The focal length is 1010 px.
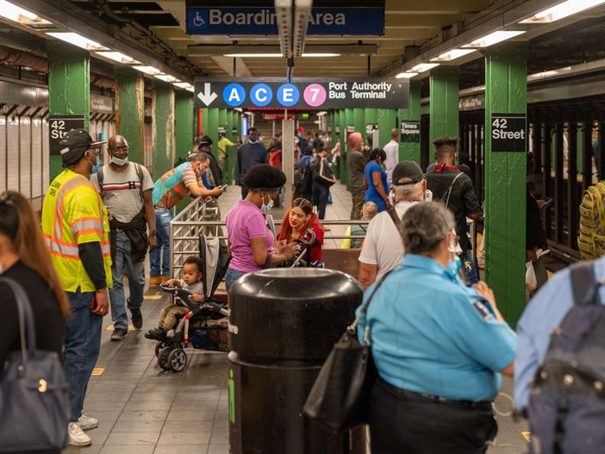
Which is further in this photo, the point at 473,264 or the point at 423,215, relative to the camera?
the point at 473,264

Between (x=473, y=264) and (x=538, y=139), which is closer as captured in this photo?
(x=473, y=264)

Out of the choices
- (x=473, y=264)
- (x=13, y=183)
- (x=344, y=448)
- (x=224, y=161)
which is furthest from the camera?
(x=224, y=161)

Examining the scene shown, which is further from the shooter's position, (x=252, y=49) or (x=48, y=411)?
(x=252, y=49)

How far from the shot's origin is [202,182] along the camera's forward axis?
41.3 feet

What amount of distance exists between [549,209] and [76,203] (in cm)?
1293

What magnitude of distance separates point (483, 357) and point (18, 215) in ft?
5.23

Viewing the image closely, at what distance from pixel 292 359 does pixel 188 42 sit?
10.5 m

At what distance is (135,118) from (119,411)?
7.42 meters

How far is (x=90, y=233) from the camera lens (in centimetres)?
569

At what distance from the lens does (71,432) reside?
19.7ft

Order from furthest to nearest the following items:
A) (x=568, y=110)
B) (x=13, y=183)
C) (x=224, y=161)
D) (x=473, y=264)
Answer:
(x=224, y=161)
(x=13, y=183)
(x=568, y=110)
(x=473, y=264)

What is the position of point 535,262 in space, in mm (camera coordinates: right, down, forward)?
(2186, 335, 9509)

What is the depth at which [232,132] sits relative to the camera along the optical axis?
35819 millimetres

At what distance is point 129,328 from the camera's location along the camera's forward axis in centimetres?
972

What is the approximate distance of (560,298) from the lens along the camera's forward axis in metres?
2.70

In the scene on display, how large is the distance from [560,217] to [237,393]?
13191mm

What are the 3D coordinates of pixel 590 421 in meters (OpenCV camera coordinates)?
(0.70, 0.47, 2.46)

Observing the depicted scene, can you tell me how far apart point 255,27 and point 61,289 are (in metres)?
5.04

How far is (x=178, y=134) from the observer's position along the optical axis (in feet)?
69.1

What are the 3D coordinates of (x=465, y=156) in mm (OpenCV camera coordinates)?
(2333, -1002, 14471)

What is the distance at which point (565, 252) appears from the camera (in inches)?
629

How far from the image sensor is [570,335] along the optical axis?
2.58 metres
